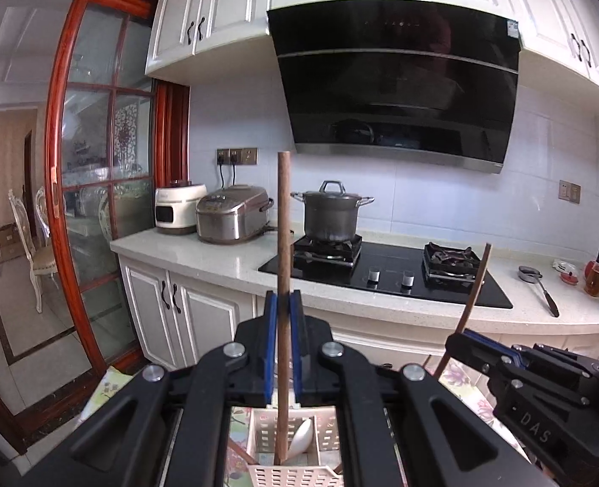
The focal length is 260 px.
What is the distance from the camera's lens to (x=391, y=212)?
3.677 ft

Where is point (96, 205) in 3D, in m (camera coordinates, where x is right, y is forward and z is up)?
(-1.020, 1.020, 0.185)

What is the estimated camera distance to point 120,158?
110.8 centimetres

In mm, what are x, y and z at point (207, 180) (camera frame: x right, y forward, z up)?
(-529, 1412, 362)

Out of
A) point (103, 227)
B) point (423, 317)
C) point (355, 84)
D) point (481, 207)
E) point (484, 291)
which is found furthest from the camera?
point (103, 227)

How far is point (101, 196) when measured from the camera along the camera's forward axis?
1040 mm

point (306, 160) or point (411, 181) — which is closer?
point (411, 181)

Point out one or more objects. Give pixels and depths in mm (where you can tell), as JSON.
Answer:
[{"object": "pot", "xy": [331, 214], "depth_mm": 845}, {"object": "black hob", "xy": [391, 274], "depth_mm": 796}, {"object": "white slotted utensil basket", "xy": [298, 478]}, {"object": "white spoon", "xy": [300, 440], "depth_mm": 244}, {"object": "red-framed glass door", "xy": [85, 210]}, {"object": "brown wooden chopstick", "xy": [283, 253], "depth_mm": 127}]

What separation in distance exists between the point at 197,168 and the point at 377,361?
1349 mm

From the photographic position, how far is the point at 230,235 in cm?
101.1

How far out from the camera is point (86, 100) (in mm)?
799

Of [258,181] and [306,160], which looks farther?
[258,181]

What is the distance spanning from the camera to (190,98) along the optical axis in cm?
130.9

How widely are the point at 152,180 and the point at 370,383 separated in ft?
5.305

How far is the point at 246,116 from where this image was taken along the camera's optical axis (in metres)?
1.228

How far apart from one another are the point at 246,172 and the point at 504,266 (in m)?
1.309

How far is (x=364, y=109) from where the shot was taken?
0.865 m

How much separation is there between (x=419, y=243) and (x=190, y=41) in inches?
53.47
